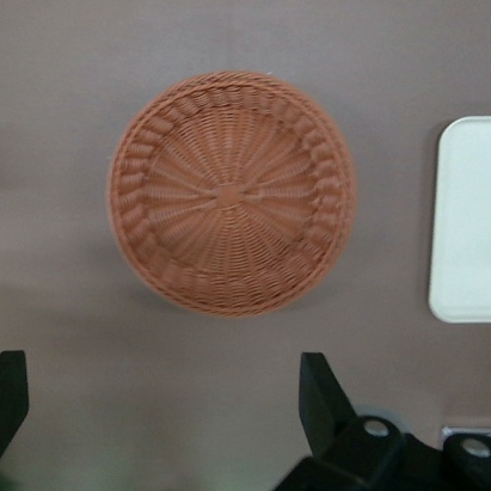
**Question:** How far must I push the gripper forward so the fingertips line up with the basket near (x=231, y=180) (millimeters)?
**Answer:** 429 millimeters.

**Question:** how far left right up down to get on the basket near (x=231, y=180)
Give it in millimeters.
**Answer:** Right: 52 millimeters / up: 19 millimeters.

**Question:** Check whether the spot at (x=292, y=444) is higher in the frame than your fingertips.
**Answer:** No.

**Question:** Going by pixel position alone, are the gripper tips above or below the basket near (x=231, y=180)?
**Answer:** Below.

